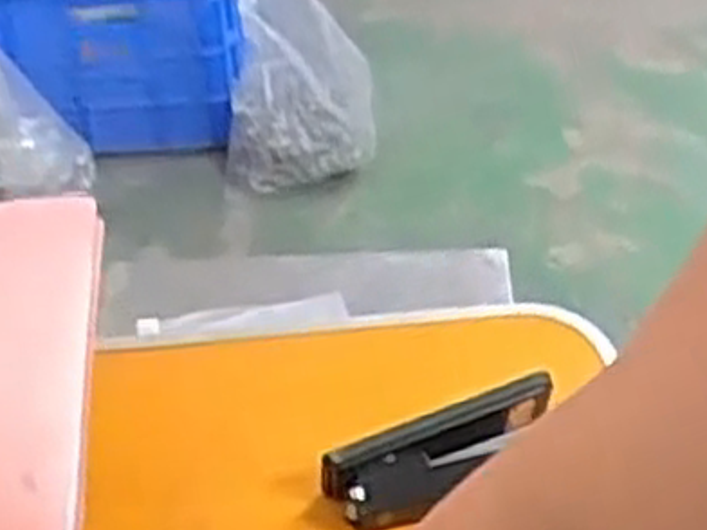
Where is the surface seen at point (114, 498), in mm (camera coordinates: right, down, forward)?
(-123, 121, 691)

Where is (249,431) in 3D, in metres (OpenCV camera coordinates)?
(-0.058, 0.095, 0.751)

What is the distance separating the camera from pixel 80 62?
176.0cm

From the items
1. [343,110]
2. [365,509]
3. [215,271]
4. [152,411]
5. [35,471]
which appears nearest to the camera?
[35,471]

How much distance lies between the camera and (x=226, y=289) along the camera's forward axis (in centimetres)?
164.5

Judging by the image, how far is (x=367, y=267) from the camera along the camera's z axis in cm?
155.0

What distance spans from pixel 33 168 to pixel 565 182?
0.711m

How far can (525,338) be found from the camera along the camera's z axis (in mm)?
765

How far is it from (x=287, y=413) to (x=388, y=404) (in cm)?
6.0

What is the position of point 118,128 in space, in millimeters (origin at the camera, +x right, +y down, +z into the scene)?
(-318, -185, 1835)

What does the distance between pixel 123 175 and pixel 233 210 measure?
0.154m

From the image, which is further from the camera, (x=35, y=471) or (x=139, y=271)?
(x=139, y=271)

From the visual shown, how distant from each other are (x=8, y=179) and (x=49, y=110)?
10.2cm

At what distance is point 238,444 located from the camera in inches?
29.38

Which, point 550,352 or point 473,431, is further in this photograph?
point 550,352

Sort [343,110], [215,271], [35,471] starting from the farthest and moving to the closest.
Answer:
[343,110], [215,271], [35,471]

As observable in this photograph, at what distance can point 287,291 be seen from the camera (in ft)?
5.355

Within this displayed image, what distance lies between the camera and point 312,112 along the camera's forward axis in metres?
1.839

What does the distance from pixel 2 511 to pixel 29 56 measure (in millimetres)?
1234

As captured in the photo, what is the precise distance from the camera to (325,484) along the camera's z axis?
67.0 cm

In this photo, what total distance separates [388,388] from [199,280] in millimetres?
921

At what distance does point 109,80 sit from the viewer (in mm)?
1798

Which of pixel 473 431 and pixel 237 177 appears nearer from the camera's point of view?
pixel 473 431
